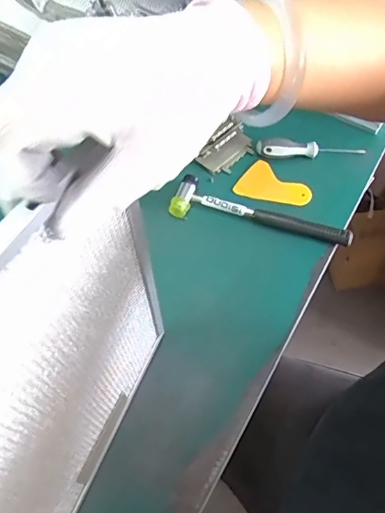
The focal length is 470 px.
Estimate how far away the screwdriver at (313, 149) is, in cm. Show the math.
Edges: (255, 149), (365, 150)
Real size parallel to the image plane ≈ 16.3 cm
Size in pixels = √((365 − 255)² + (150 − 149)²) = 110 px
Depth = focal length × real size ÷ size in pixels = 470 × 16.3 ÷ 110 = 69.6 cm
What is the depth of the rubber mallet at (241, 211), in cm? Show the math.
Edges: (179, 186), (349, 246)
Real size parallel to the image plane ≈ 24.1 cm
Size in pixels = √((349 − 179)² + (246 − 186)²) = 180 px
Depth = focal length × real size ÷ size in pixels = 470 × 24.1 ÷ 180 = 62.9 cm
